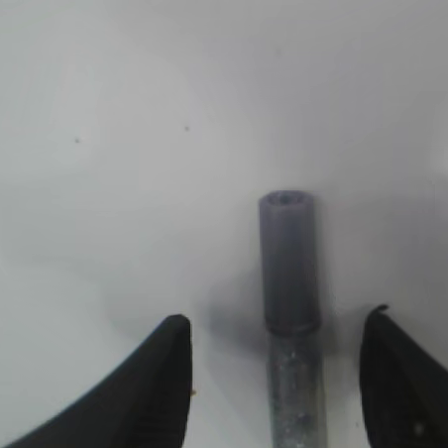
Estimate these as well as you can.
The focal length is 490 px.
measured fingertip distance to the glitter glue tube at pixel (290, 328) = 0.013 m.
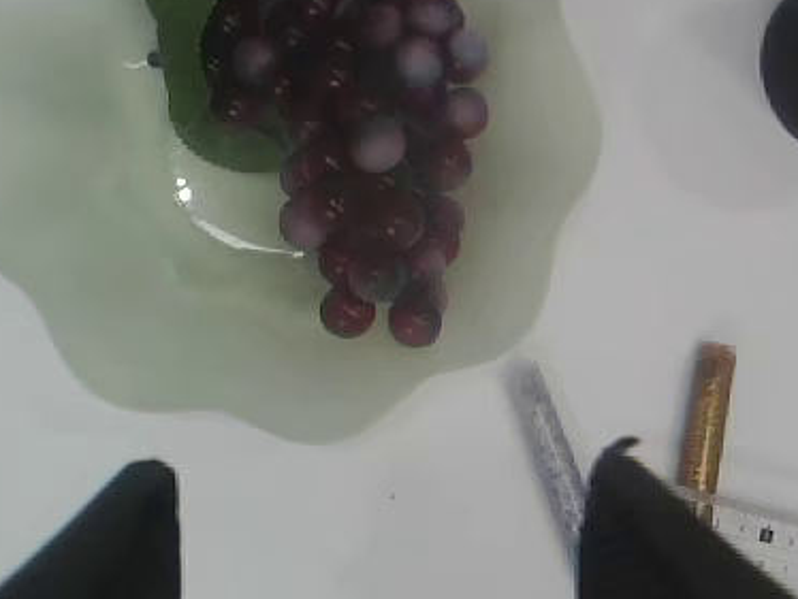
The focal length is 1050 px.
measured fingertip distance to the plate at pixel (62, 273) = 0.257 m.
